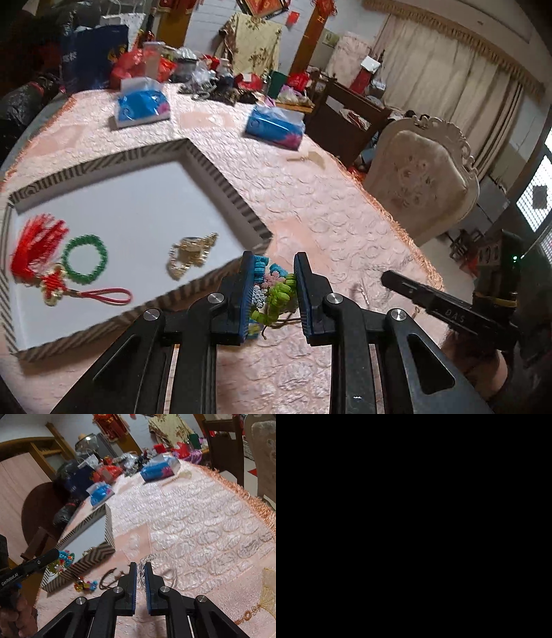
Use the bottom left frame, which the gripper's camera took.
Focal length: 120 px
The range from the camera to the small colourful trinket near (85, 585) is 20.6 cm.
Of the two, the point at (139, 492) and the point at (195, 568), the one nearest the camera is the point at (195, 568).
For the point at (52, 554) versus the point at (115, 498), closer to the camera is the point at (52, 554).
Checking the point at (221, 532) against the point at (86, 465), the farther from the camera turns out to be the point at (86, 465).
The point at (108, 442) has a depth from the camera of 168.9 cm.
